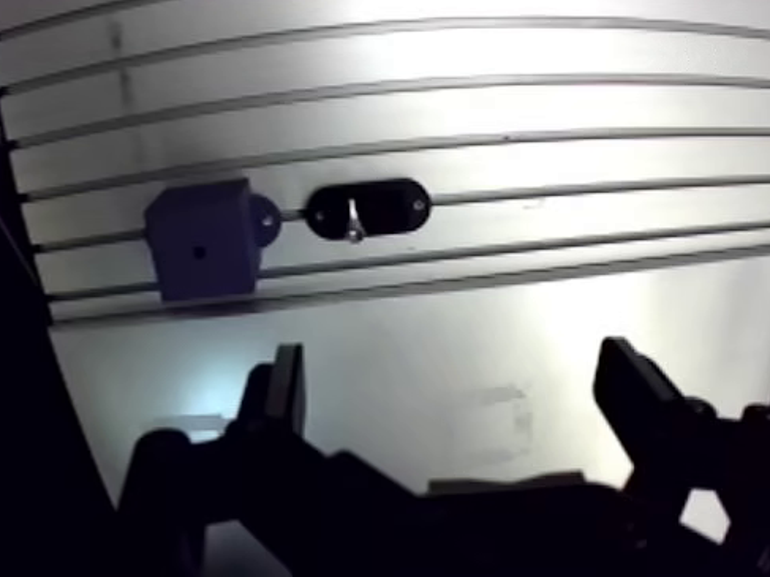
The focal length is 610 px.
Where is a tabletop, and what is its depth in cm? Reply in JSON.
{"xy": [470, 79], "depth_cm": 47.8}
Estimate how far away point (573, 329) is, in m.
0.552
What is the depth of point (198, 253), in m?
0.450
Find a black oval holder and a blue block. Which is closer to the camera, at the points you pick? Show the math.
Black oval holder: at (369, 209), depth ≈ 49.7 cm
Blue block: at (204, 244), depth ≈ 44.6 cm
Depths: 44.6 < 49.7
Answer: blue block
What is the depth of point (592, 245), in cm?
53.4
